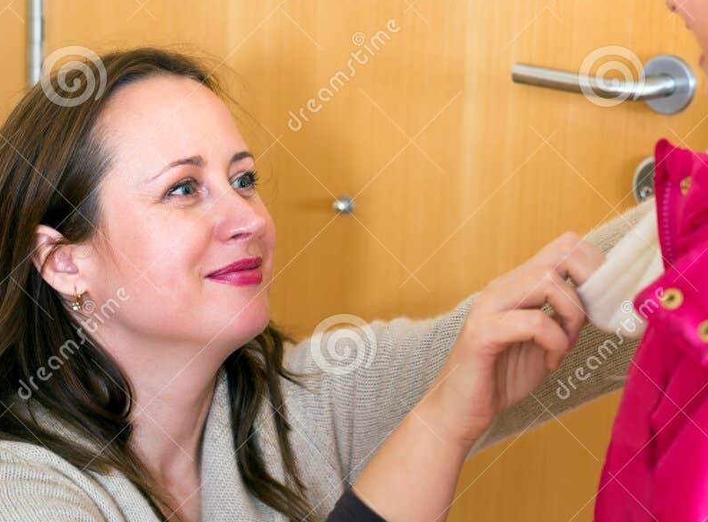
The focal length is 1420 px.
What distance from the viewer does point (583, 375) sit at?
1.26 metres

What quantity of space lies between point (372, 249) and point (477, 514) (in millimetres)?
313

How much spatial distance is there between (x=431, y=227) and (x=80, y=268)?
1.28 feet

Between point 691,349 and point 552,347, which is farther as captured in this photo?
point 552,347

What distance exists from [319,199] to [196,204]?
0.34m

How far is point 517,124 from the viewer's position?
142cm

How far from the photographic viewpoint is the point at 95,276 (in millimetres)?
1308

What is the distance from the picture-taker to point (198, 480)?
1346 millimetres

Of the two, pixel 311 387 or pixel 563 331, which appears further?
pixel 311 387

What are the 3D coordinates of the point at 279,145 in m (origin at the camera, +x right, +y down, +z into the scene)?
(-0.09, -0.13, 1.65)

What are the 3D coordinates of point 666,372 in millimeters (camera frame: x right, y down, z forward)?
(196, 71, 883)

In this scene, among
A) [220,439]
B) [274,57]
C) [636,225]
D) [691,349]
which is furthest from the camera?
[274,57]

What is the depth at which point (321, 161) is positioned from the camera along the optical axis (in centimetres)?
162

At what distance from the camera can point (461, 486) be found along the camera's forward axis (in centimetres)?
154

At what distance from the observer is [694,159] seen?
0.85m

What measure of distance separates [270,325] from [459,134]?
0.99 feet

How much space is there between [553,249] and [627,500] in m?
0.23

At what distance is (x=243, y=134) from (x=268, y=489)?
1.69 ft

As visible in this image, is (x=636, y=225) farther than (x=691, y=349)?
Yes

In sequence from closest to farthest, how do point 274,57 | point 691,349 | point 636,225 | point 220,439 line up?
point 691,349
point 636,225
point 220,439
point 274,57

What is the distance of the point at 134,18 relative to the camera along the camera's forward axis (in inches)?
69.9

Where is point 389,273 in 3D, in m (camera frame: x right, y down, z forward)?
(0.04, 0.01, 1.57)

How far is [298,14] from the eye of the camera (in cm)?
161
